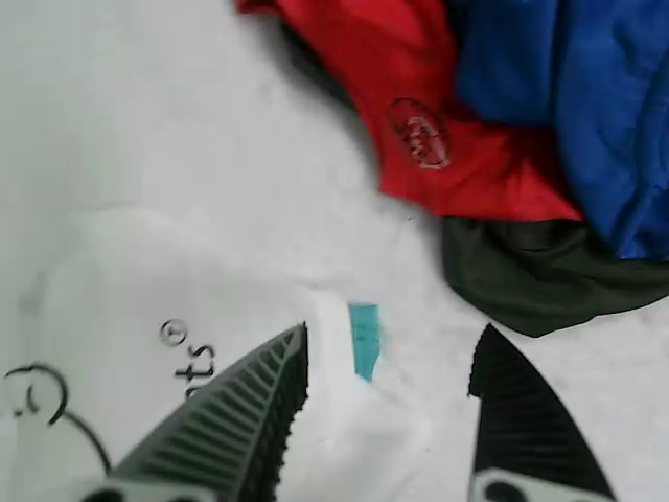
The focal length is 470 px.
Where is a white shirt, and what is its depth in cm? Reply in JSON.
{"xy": [125, 283], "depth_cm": 27.2}
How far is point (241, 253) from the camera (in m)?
0.258
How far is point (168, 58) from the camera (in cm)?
25.1
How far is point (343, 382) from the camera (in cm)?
23.1
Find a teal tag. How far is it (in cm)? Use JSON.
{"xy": [365, 336], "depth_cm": 23.8}
